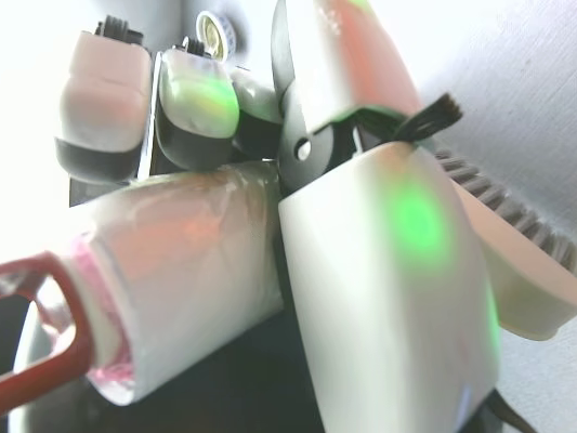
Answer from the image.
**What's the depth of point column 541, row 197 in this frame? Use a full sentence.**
In this image, the depth of point column 541, row 197 is roughly 18.6 centimetres.

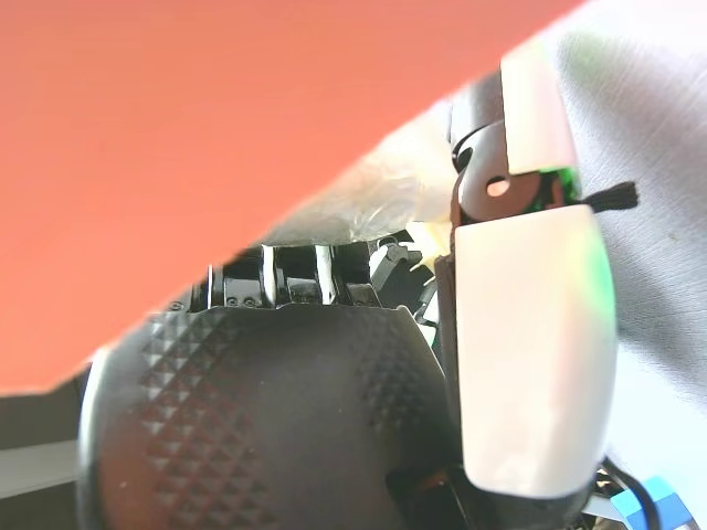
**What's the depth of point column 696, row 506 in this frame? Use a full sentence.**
In this image, the depth of point column 696, row 506 is roughly 18.8 centimetres.

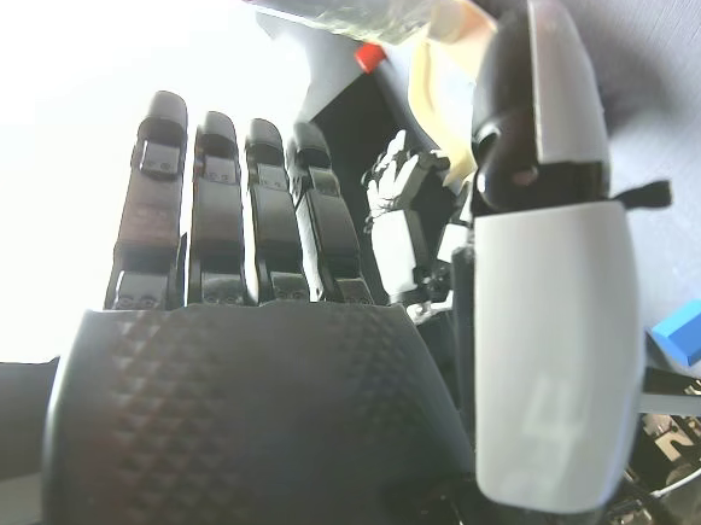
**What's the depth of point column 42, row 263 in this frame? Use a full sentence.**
In this image, the depth of point column 42, row 263 is roughly 52.4 centimetres.

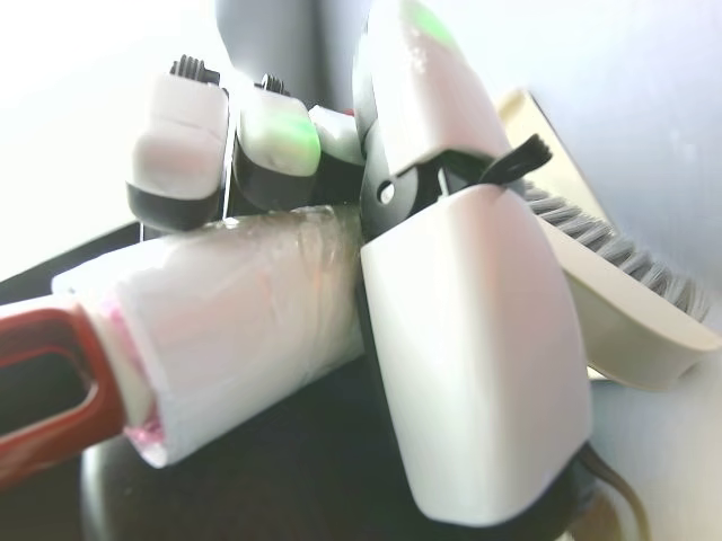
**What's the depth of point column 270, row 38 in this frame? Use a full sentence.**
In this image, the depth of point column 270, row 38 is roughly 32.7 centimetres.

